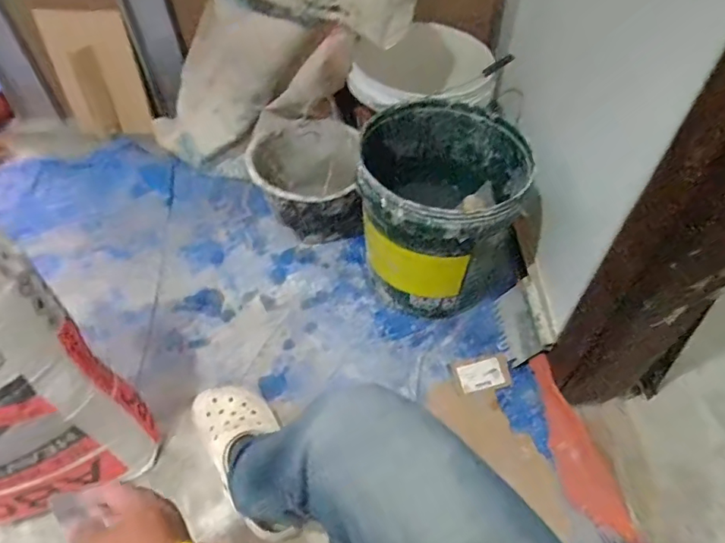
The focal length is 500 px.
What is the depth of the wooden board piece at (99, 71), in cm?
120.6
